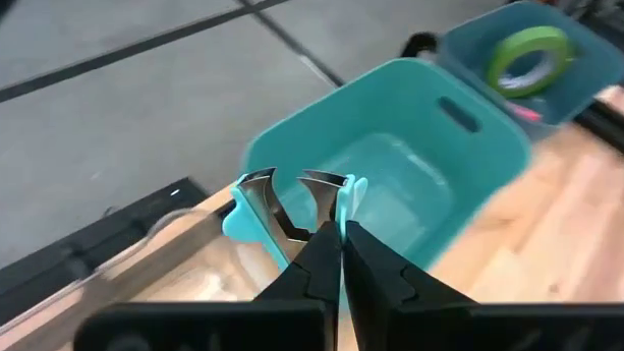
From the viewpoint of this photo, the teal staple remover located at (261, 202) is 5.0 inches away.
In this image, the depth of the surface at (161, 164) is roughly 52.8 inches.
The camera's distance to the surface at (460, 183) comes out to 16.6 inches.
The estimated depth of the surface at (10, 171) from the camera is 48.3 inches.
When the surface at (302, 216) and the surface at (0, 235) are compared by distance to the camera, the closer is the surface at (302, 216).
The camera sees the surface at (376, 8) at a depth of 86.8 inches.
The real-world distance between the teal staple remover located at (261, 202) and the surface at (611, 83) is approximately 22.8 inches.
